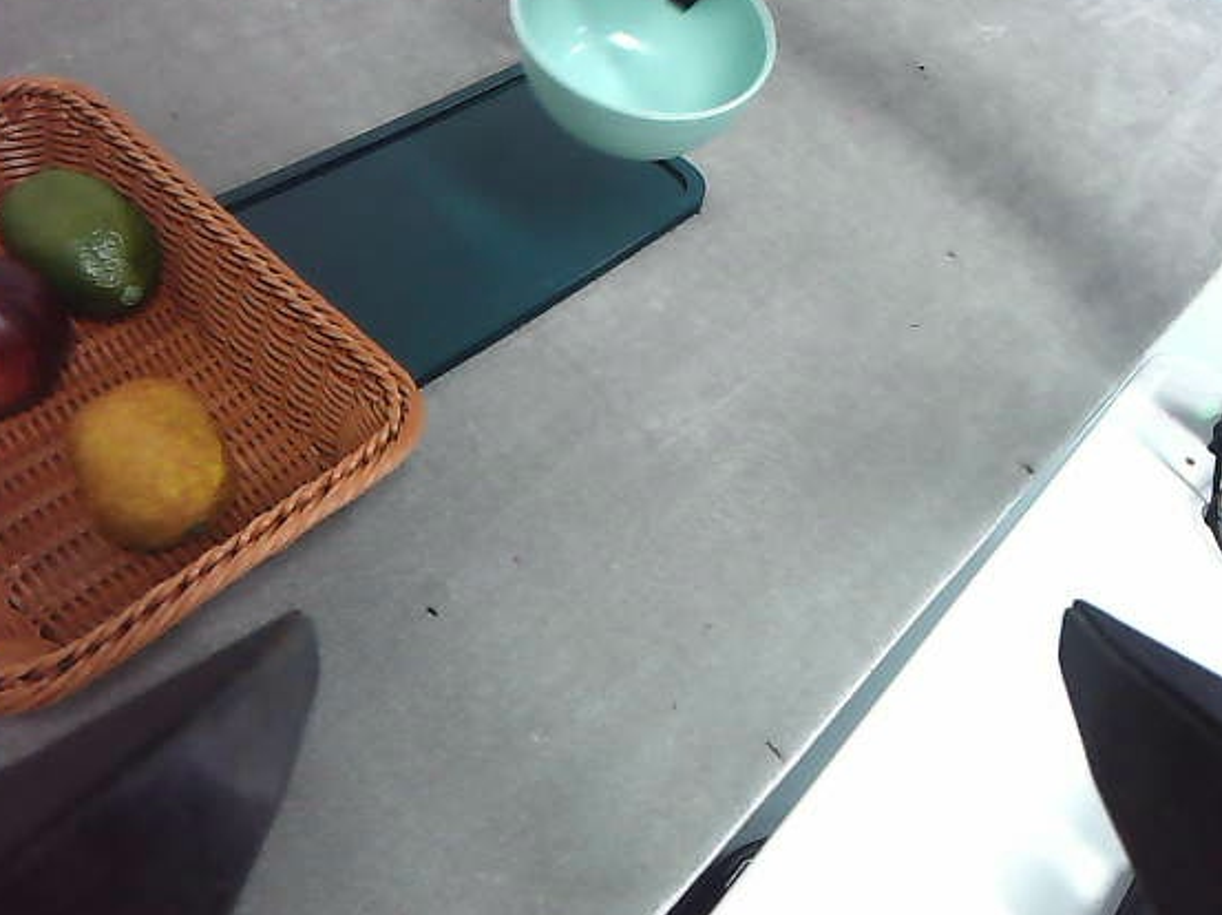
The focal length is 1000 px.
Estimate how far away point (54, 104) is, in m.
0.498
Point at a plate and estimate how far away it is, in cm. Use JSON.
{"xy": [456, 228], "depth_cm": 57.4}
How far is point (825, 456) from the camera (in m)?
0.528
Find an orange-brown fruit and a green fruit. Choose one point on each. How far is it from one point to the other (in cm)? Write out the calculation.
Orange-brown fruit: at (146, 465), depth ≈ 39.4 cm
Green fruit: at (80, 242), depth ≈ 44.7 cm
Gap across the image ≈ 11.2 cm
Depth gap = 44.7 - 39.4 = 5.3 cm
Straight-line distance = √(gap across the image² + depth gap²) = √(11.2² + 5.3²) = 12.4 cm
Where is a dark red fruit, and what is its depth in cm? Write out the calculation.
Position in the image: (5, 330)
Edges: (20, 264), (20, 409)
Apparent size = 409 - 264 = 145 px
True size ≈ 6.2 cm
Distance = focal length × true size / apparent size = 1000 × 6.2 / 145 = 42.8 cm
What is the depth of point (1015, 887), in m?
0.416
